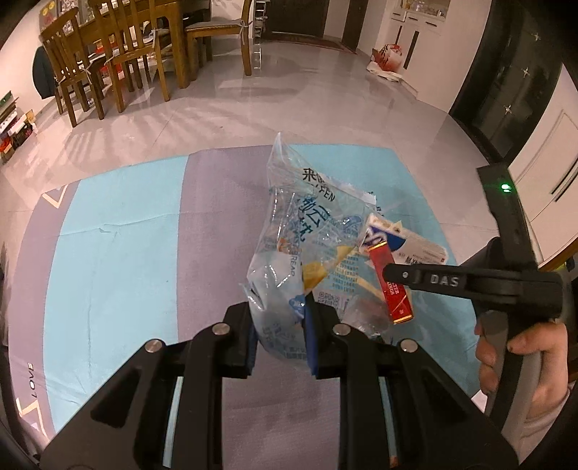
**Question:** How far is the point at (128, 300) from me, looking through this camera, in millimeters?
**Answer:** 215 millimeters.

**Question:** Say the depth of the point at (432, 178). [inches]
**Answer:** It's about 36 inches away.

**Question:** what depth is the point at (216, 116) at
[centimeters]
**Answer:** The depth is 99 centimeters.

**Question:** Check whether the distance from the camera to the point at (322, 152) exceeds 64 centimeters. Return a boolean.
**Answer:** false

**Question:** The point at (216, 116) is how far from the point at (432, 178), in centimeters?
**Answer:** I'd say 114 centimeters.

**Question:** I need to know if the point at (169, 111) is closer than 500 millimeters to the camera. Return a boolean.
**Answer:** false

